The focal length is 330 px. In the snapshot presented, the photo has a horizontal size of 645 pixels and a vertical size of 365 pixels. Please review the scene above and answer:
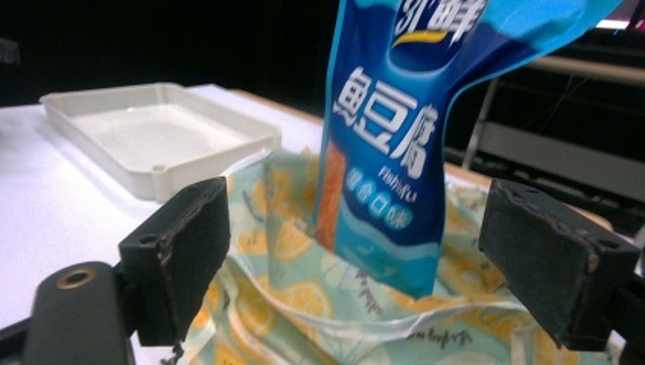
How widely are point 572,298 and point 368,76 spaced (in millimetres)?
191

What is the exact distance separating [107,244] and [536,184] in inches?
86.88

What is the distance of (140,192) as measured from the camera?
0.342m

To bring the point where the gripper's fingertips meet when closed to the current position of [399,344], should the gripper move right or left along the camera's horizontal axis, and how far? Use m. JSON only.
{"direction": "right", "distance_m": 0.023}

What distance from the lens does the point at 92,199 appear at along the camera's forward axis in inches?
13.20

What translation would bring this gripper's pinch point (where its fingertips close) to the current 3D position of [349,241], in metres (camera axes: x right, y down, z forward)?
(0.009, 0.032, 0.106)

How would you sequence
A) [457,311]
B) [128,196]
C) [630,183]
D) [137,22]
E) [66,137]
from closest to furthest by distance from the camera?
1. [457,311]
2. [128,196]
3. [66,137]
4. [137,22]
5. [630,183]

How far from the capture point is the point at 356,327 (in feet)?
0.445

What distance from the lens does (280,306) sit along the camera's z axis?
0.497 feet

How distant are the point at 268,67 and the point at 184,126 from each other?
1323 millimetres

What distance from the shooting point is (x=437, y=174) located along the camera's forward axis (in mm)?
165

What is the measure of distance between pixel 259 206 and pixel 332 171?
0.059 meters

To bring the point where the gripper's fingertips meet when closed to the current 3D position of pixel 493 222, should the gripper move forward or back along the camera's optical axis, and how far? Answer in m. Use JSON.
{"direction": "back", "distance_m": 0.023}

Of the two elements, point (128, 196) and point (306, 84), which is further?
point (306, 84)

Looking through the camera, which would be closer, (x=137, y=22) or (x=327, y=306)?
(x=327, y=306)

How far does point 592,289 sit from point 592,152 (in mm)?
1817

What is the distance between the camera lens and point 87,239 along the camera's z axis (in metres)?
0.283

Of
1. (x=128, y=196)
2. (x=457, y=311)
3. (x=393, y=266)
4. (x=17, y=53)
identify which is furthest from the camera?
(x=17, y=53)

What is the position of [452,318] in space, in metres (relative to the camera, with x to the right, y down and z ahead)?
(0.057, 0.059, 0.142)

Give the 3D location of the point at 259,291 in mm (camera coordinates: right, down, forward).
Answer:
(-30, 52, 159)

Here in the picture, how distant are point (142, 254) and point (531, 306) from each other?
8.6 cm

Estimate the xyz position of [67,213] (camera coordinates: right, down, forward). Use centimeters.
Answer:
(-24.2, 3.0, 31.2)

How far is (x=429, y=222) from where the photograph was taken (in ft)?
0.588

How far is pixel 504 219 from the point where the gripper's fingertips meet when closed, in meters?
0.047

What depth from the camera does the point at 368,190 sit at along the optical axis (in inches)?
7.89

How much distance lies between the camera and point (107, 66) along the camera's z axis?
1.129 m

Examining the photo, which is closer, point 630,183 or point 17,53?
point 17,53
